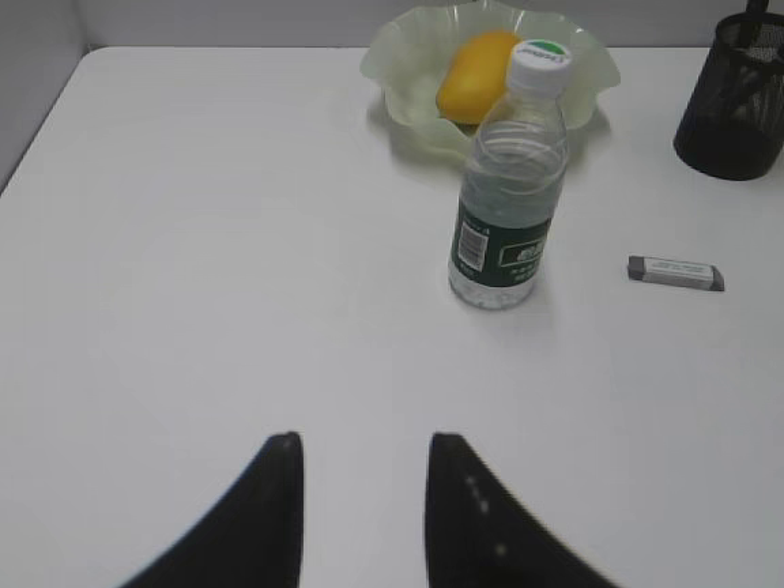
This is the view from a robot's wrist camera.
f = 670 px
**Question:** What is the separation between the fingertips and the bottle at (513, 176)? Don't use digits.
**Answer:** Twenty-nine centimetres

**Question:** Given the gripper's current pointing direction, how far ahead of the fingertips is the eraser at (643, 268)? Don't use digits.
**Answer:** Thirty-four centimetres

**Question:** For the eraser at (643, 268), what's the left/right correction for the gripper? Don't use digits.
**Answer:** Right twenty centimetres

